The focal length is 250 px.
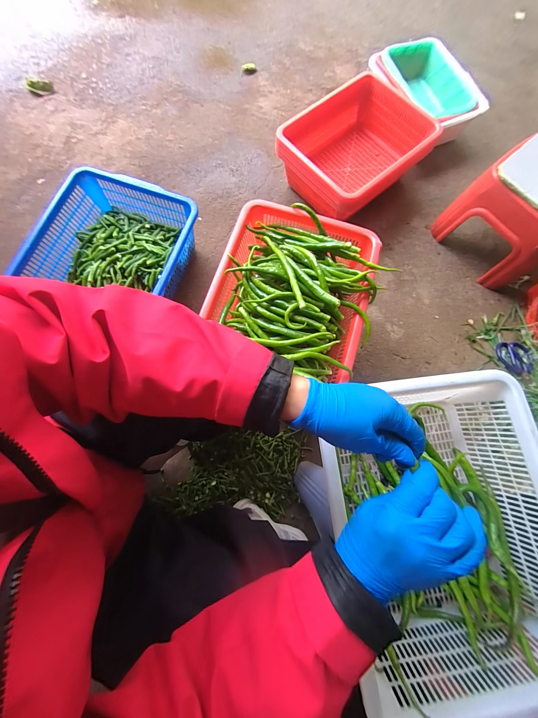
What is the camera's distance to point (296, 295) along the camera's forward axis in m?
0.521

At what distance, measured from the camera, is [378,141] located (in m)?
0.947

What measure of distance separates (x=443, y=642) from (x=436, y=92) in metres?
1.685

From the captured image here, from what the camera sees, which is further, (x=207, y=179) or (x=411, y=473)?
(x=207, y=179)

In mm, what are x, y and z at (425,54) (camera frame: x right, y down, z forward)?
(617, -1197, 995)

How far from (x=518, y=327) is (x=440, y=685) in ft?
3.145

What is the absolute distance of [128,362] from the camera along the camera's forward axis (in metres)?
0.212

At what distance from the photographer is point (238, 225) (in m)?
0.612

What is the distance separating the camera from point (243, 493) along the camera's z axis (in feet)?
2.277

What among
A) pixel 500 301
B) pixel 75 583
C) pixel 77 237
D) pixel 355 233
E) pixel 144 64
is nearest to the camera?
pixel 75 583

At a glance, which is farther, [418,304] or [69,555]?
[418,304]

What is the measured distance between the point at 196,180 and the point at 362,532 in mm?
1157

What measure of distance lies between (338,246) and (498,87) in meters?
1.356

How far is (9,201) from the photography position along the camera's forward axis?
0.914 meters

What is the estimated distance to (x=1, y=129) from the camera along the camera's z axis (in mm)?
967

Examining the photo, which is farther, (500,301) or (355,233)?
(500,301)

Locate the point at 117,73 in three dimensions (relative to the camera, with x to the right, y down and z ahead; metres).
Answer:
(-0.632, -1.187, 1.051)

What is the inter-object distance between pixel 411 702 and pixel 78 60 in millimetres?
2102

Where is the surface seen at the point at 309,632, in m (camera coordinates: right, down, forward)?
(0.033, 0.223, 0.206)

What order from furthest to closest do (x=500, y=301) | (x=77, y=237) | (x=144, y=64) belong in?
(x=144, y=64), (x=500, y=301), (x=77, y=237)

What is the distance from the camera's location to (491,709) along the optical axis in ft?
1.092

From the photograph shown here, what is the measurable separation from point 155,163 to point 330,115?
0.657m

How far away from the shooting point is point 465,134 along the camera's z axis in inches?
40.30
